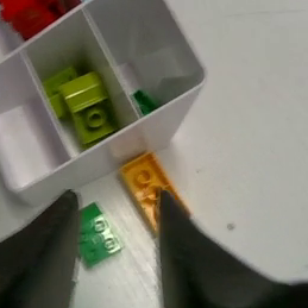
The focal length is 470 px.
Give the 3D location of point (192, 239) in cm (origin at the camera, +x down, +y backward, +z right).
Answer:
(1.9, -10.3, 0.8)

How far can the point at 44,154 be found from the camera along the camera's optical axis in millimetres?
406

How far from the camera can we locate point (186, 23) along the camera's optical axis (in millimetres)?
465

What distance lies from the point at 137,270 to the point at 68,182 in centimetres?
9.4

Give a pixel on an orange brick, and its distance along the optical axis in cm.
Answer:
(149, 182), 39.0 cm

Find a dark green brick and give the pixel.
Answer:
[99, 235]

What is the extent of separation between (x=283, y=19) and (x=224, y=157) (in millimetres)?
165

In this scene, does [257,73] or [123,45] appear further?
[257,73]

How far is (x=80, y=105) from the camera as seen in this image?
35.7cm

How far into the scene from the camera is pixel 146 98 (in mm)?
406

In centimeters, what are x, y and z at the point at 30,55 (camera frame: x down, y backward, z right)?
(-7.4, -34.7, -9.3)

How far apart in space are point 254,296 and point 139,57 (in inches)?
13.95

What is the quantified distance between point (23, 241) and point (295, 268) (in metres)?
0.344

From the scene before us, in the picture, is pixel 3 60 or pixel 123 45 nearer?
pixel 3 60

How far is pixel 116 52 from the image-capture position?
1.344ft

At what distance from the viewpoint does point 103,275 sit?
38.2cm

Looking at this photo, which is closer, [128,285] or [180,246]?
[180,246]

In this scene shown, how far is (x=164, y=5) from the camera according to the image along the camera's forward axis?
0.311 meters

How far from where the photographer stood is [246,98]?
44.6 centimetres
